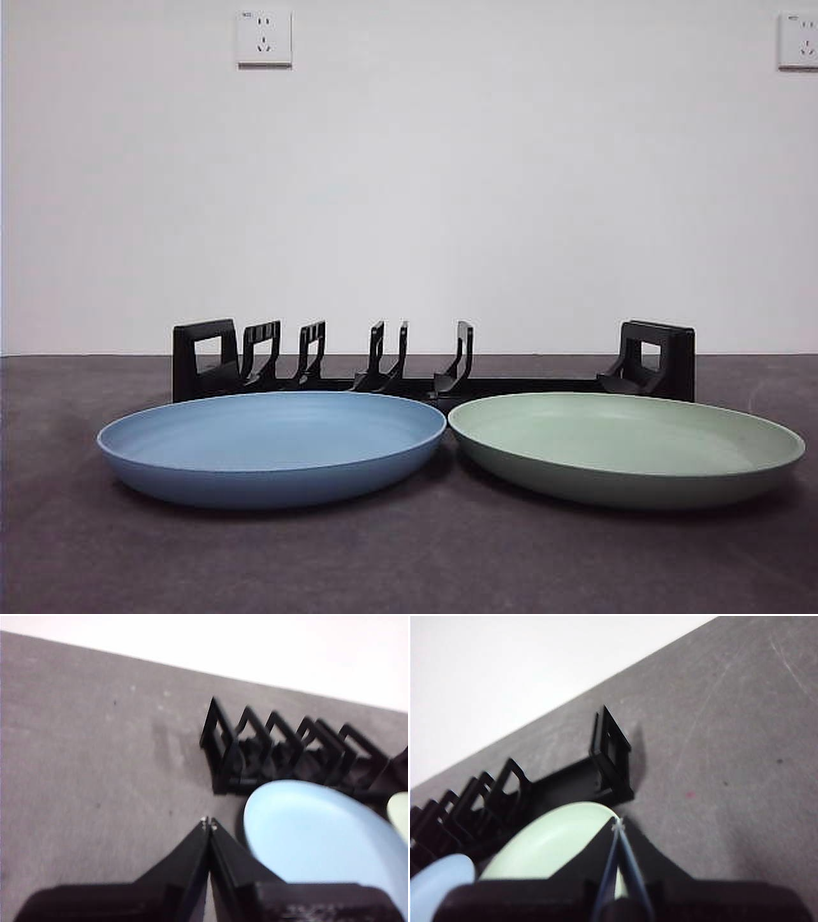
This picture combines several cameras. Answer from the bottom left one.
If we only count the gripper's forward direction, how far is the blue plate at (x=318, y=836) from the fingertips in millimetres?
It's 187 millimetres.
In the left-right direction, how far is the blue plate at (x=318, y=836) from the fingers in millimetres?
Estimate: 134 millimetres to the right.
Is the rack at (x=287, y=750) on the gripper's right or left side?
Easy: right.
Say the depth of the rack at (x=287, y=750). (Unit: millimetres)
437 millimetres from the camera.
